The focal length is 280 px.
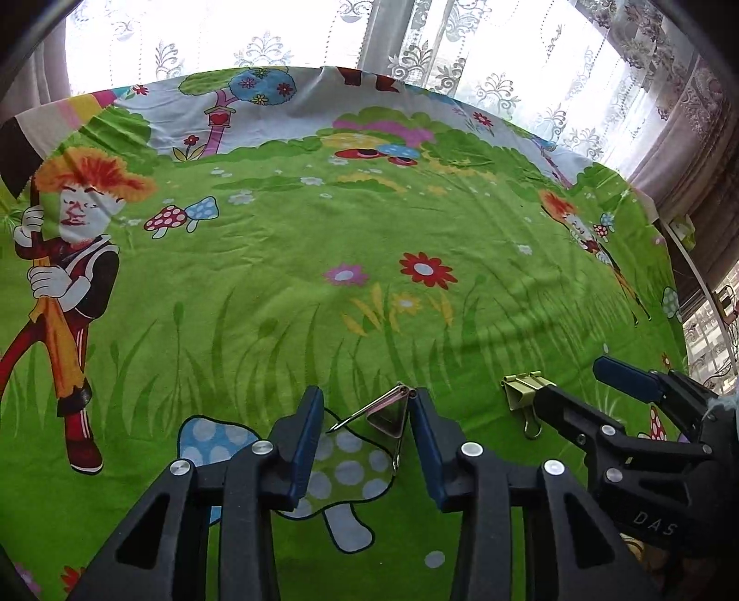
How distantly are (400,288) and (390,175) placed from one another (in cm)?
14.9

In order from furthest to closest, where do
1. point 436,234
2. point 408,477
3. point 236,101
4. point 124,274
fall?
1. point 236,101
2. point 436,234
3. point 124,274
4. point 408,477

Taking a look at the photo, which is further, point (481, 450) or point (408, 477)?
point (408, 477)

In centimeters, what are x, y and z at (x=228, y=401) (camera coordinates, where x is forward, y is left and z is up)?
(11.8, 6.3, -3.8)

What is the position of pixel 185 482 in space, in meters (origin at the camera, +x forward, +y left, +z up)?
(0.054, 0.046, -0.042)

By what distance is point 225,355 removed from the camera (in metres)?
0.129

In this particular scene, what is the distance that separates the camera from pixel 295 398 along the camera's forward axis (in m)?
0.126

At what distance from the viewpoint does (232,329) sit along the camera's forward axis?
13.8cm

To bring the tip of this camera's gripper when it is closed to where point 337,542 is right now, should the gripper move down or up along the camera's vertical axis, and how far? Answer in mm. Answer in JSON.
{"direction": "down", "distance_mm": 59}

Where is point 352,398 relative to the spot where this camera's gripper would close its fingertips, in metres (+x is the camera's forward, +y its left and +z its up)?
(0.001, 0.006, -0.003)

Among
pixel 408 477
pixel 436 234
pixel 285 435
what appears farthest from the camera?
pixel 436 234

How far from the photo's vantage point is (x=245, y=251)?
6.58 inches

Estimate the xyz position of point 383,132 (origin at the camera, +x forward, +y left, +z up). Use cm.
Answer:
(32.7, -2.6, 25.3)

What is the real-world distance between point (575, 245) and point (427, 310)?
28.0cm

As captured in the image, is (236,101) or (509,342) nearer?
(509,342)

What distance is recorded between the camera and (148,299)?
0.134 meters

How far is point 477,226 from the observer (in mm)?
240

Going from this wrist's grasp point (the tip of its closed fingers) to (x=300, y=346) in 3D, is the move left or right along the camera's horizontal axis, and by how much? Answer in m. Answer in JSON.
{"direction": "left", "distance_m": 0.032}

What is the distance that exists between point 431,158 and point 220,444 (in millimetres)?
361

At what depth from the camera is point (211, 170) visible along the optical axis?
0.216 m

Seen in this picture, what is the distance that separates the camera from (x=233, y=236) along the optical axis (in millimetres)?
173

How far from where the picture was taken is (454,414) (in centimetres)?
13.7

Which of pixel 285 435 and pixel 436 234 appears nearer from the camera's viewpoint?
pixel 285 435

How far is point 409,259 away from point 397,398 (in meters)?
0.105

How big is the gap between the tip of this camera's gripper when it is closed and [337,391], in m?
0.012

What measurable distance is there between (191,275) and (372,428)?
13.6 cm

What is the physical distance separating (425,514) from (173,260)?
204 mm
